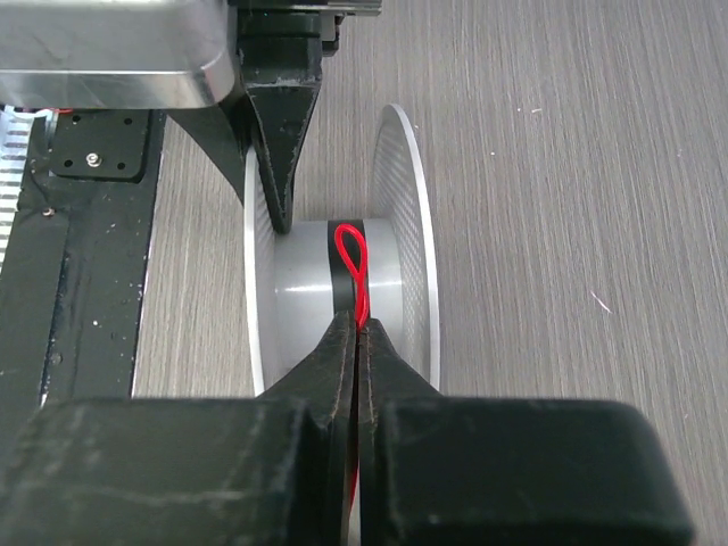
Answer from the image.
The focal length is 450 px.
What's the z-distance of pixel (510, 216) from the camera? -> 38.7 cm.
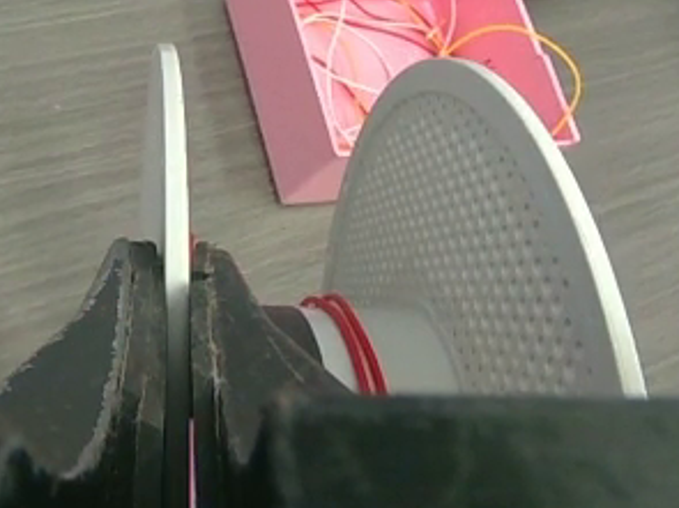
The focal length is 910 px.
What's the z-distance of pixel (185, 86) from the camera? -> 52.7 cm.
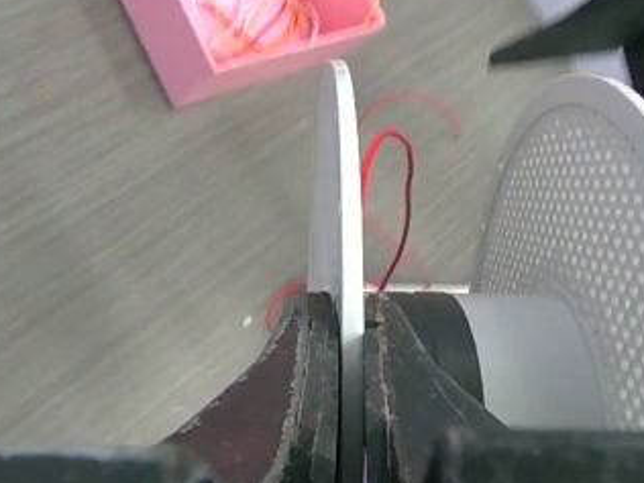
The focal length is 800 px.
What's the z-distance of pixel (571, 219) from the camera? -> 19.2 cm.
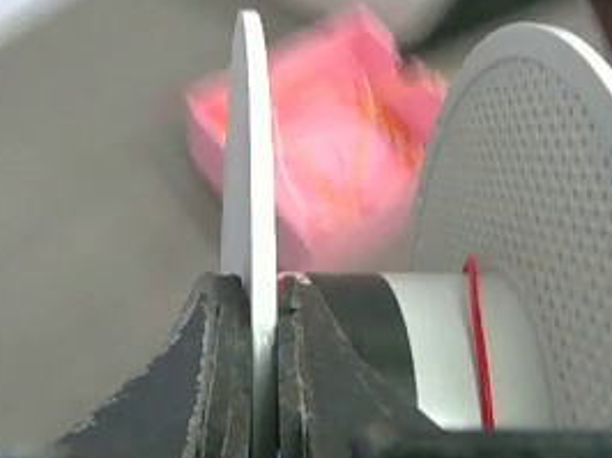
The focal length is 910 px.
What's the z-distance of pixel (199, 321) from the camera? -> 11.7 cm.
